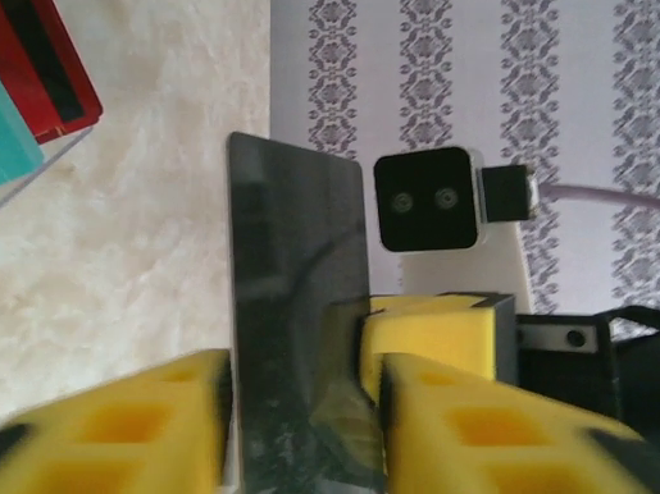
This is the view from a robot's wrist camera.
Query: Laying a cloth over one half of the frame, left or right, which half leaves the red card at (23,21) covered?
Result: left
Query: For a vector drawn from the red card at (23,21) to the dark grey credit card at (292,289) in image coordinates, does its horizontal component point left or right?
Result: right
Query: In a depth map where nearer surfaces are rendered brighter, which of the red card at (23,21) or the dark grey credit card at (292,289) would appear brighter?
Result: the dark grey credit card
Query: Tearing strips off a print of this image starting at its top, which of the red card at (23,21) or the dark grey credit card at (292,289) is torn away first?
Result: the red card
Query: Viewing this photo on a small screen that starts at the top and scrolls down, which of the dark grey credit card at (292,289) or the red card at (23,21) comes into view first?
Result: the red card
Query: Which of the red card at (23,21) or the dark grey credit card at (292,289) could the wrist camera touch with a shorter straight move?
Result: the dark grey credit card
